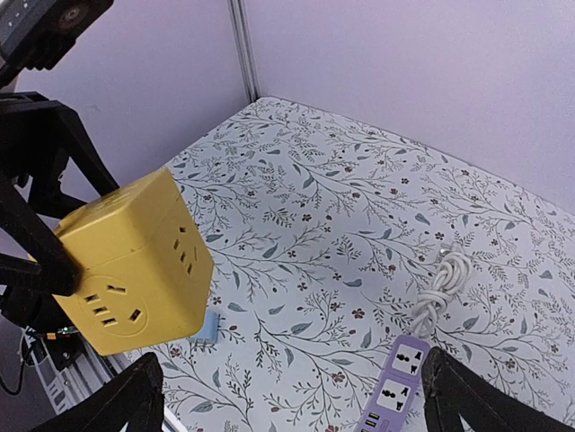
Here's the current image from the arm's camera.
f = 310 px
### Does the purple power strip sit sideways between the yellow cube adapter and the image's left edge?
no

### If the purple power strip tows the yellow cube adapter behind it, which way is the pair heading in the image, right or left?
right

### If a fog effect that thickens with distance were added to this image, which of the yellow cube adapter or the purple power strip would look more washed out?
the purple power strip

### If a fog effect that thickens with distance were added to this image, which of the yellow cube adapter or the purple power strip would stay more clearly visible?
the yellow cube adapter

